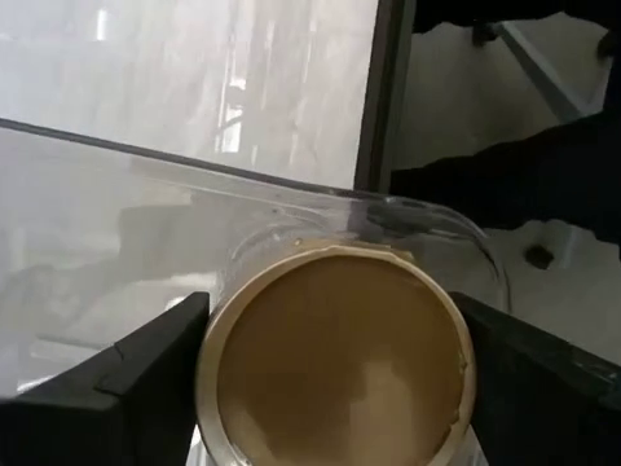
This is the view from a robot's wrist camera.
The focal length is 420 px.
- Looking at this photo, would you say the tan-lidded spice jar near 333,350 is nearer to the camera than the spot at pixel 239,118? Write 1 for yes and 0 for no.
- 1
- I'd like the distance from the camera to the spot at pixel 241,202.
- roughly 19.5 centimeters
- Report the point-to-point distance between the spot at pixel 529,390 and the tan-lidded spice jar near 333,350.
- roughly 3.6 centimeters
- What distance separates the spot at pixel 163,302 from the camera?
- roughly 19.8 centimeters
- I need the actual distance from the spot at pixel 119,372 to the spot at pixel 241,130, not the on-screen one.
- roughly 15.1 centimeters
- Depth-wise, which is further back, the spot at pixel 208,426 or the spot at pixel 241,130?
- the spot at pixel 241,130
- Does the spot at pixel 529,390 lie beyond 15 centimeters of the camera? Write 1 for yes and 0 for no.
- 0
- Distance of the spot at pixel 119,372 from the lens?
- roughly 6.3 centimeters
